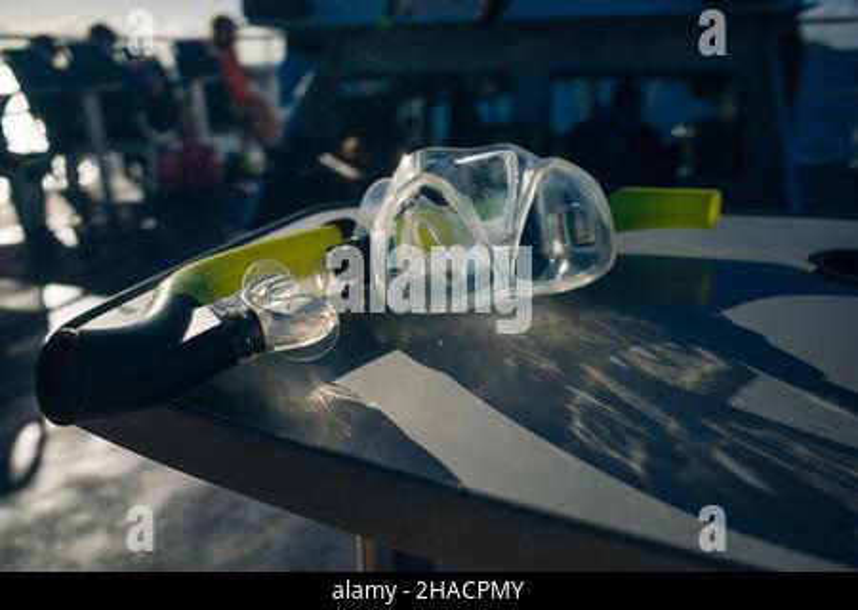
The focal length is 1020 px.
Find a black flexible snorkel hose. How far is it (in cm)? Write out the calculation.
Location: (128, 363)
Endpoints: (37, 389), (227, 334)
Span in the image = sqrt((227 - 37)^2 + (389 - 334)^2) = 198 px
Actual span ≈ 8.6 cm
Distance from the camera = focal length * actual span / span in the image = 1020 * 8.6 / 198 = 44.3 cm
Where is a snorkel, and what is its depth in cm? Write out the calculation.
Location: (300, 277)
Endpoints: (37, 380), (712, 191)
Span in the image = sqrt((712 - 37)^2 + (380 - 191)^2) = 701 px
Actual span ≈ 37.5 cm
Distance from the camera = focal length * actual span / span in the image = 1020 * 37.5 / 701 = 54.6 cm
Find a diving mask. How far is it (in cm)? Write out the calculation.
Location: (494, 212)
Endpoints: (365, 197), (612, 227)
Span in the image = sqrt((612 - 365)^2 + (227 - 197)^2) = 249 px
Actual span ≈ 14.8 cm
Distance from the camera = focal length * actual span / span in the image = 1020 * 14.8 / 249 = 60.6 cm
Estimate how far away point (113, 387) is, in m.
0.44
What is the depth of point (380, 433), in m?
0.44
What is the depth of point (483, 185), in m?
0.61
